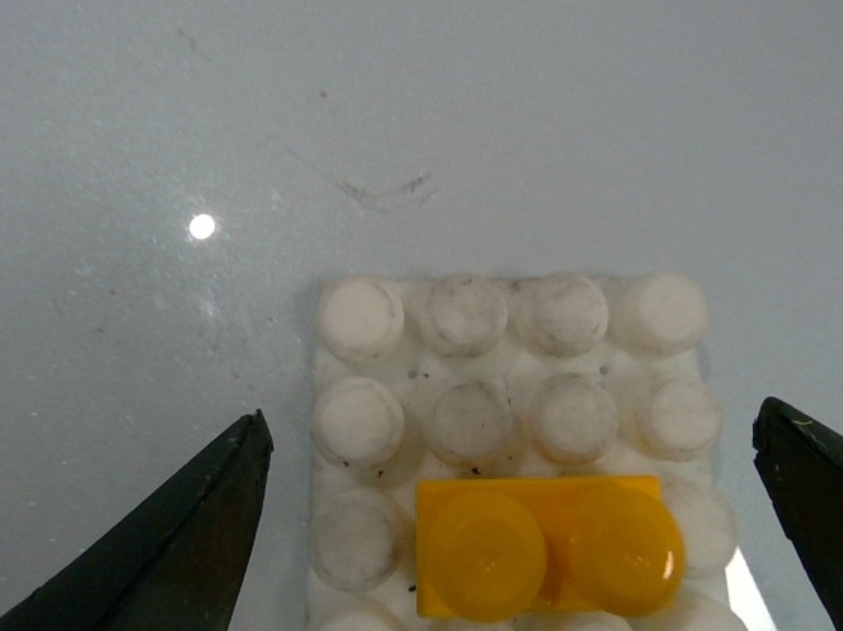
The Euclidean distance from the gripper fingertips to the yellow block is 1.3 inches.
